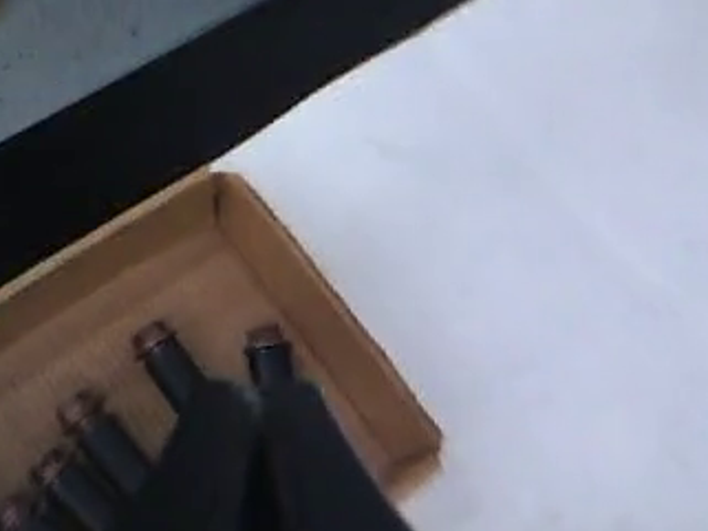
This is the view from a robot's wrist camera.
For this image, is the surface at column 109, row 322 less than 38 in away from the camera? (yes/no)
Yes
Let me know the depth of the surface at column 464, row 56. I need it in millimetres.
535 mm
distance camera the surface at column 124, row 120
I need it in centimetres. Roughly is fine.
49 cm
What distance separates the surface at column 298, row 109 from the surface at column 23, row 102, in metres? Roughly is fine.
0.82 m
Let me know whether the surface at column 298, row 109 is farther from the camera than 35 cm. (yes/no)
Yes
